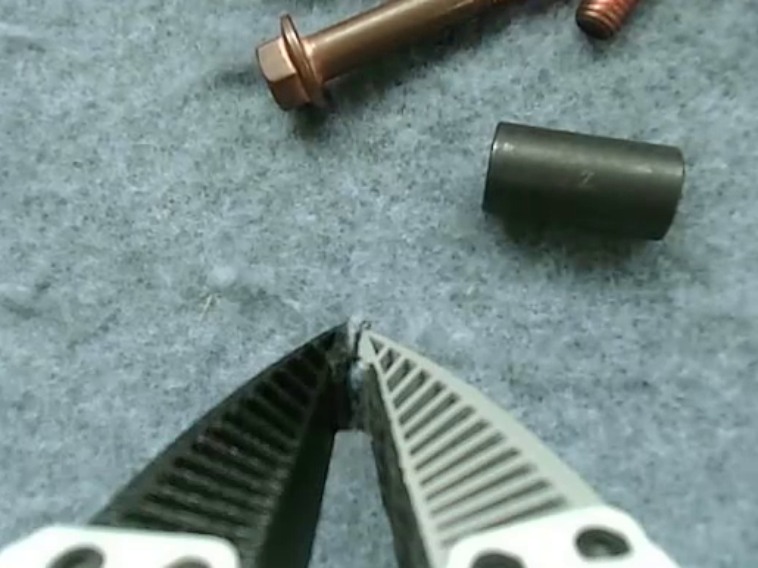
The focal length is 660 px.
Left/right direction to push the short sleeve at [586, 180] to the flanged bolt at [417, 15]: left.
Toward the flanged bolt at [417, 15], the short sleeve at [586, 180] must move in the image in this vertical direction: up.
